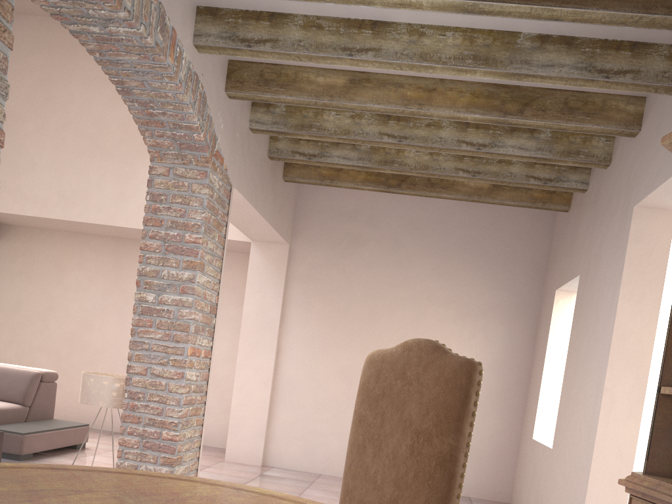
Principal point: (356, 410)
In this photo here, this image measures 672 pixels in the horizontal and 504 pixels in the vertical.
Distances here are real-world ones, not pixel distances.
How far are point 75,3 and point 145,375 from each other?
197 centimetres

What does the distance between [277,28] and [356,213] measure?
280cm

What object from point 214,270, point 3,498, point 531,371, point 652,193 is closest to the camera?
point 3,498

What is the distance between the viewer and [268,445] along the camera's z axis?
6112 mm

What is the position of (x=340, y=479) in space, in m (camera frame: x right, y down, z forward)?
(-0.15, 0.68, 5.94)

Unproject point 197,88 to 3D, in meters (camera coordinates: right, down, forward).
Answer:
(-0.89, -1.81, 3.34)

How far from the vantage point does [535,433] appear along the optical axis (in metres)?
5.27

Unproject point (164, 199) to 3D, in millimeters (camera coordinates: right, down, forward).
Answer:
(-1196, -1316, 3709)

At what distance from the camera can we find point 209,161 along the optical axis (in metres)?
3.66

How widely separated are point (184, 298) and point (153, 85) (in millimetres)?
1173

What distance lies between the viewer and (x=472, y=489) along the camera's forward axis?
5923 millimetres

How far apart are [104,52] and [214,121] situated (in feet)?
2.55

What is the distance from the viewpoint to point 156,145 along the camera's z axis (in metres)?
3.62

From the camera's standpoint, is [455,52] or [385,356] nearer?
[385,356]

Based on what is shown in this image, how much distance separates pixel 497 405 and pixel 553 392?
28.4 inches

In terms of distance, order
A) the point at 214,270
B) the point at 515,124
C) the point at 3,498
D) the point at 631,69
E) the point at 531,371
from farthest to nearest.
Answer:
1. the point at 531,371
2. the point at 214,270
3. the point at 515,124
4. the point at 631,69
5. the point at 3,498

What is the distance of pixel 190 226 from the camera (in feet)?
12.1

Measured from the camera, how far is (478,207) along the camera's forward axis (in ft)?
19.0

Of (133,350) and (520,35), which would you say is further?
(133,350)

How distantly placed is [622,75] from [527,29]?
20.8 inches

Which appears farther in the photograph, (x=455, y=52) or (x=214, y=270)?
(x=214, y=270)

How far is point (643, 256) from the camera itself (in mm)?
3418

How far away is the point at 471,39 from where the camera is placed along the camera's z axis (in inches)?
119
